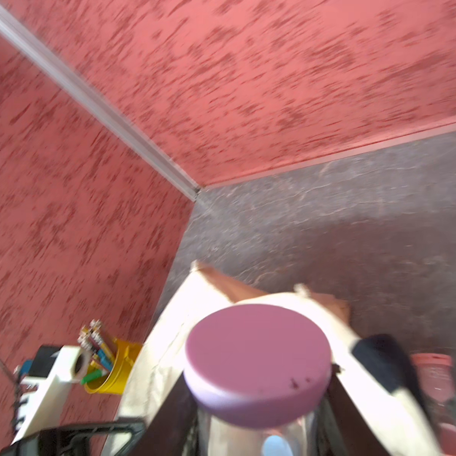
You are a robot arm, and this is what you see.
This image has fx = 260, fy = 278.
**Question:** How wide must the gripper open to fit around the mauve-pink plastic cap seen at (258, 352)?
**Answer:** The width across the mauve-pink plastic cap seen at (258, 352) works out to 40 millimetres.

